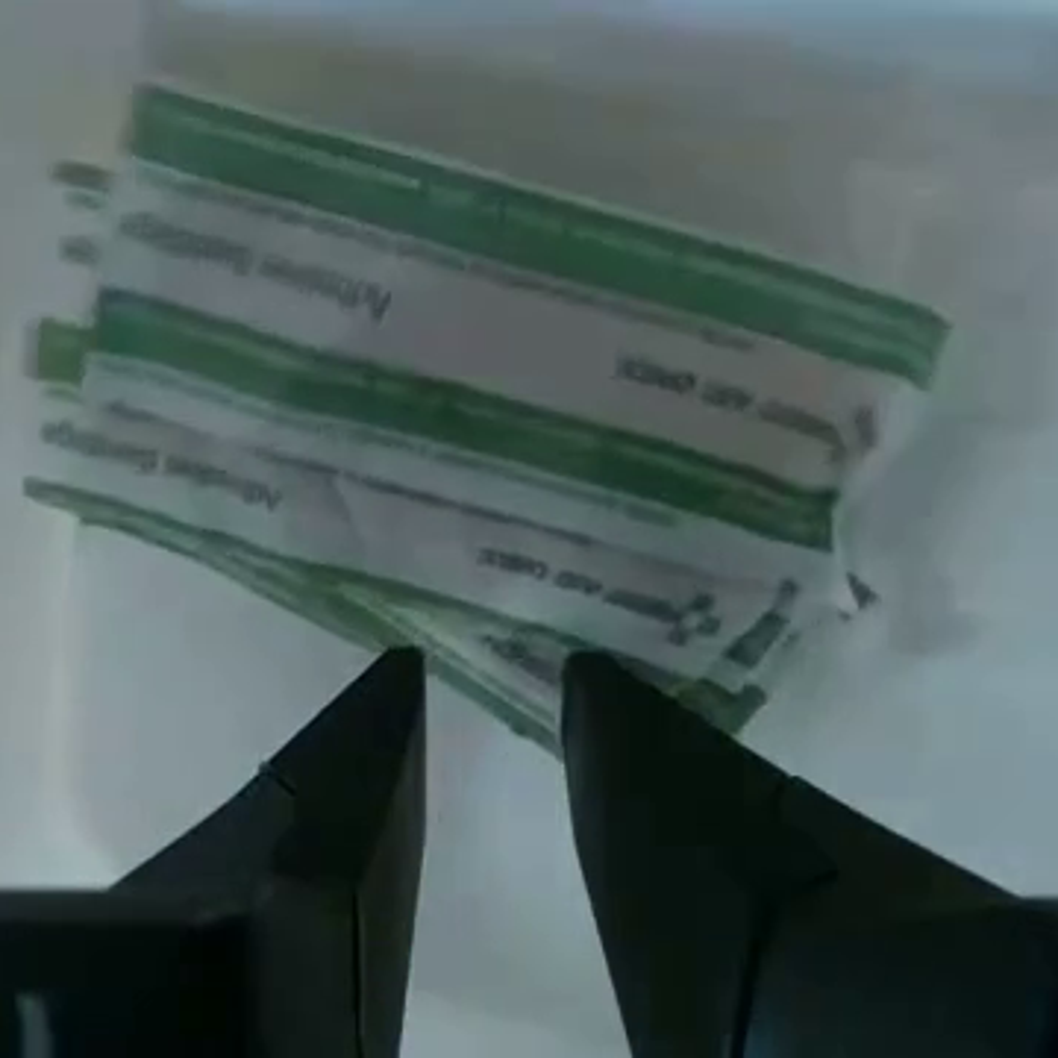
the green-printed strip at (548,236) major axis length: 9.6 centimetres
